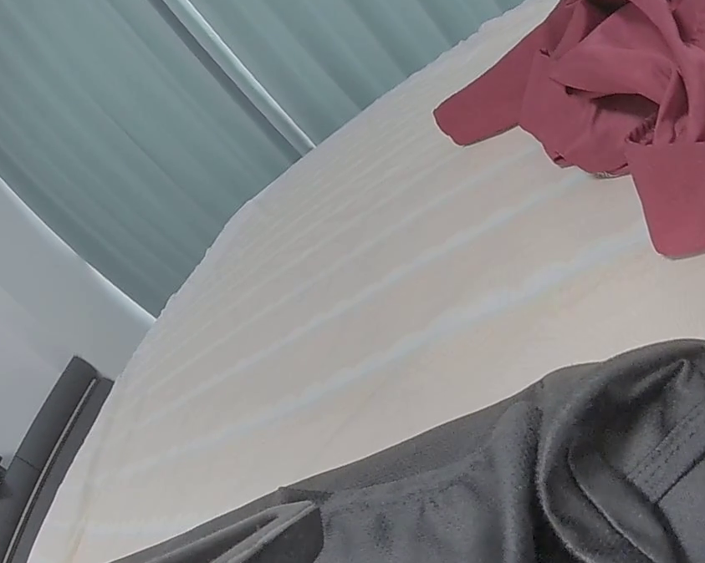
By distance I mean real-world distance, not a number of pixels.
Operator: What's the as-the-crow-flies distance from the point at column 589, row 150 to the point at column 536, row 550?
Robot: About 19.6cm.
Operator: How much distance separates the camera from the point at column 536, row 550?
Robot: About 9.6cm.
Operator: Camera-wise, the point at column 488, row 27 or the point at column 589, row 150, which is closer?
Robot: The point at column 589, row 150.
Operator: Report the depth value at the point at column 401, row 31.
Robot: About 134.9cm.
